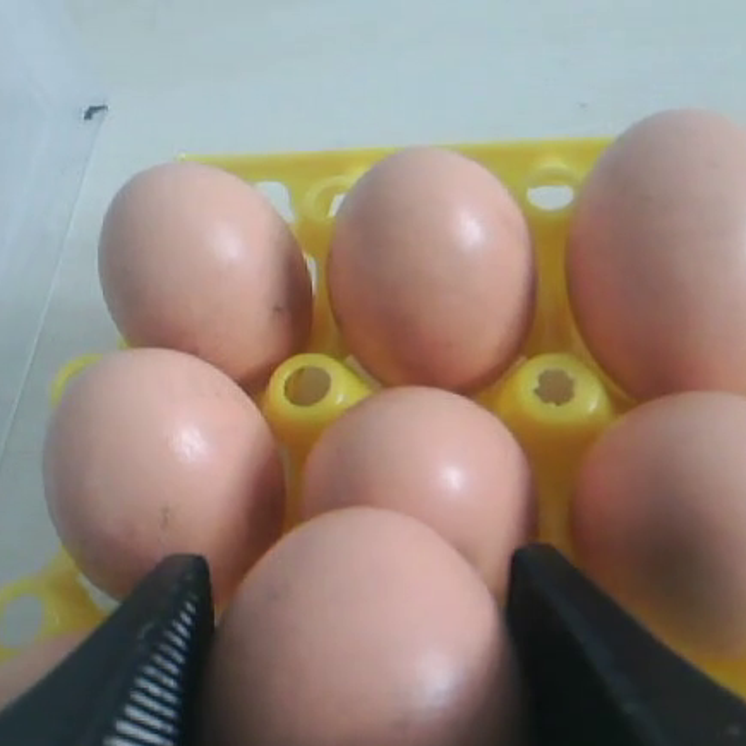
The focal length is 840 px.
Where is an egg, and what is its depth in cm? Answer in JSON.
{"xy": [359, 695], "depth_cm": 8.6}
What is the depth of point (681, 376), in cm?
15.0
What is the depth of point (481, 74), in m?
0.270
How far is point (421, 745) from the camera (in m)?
0.086
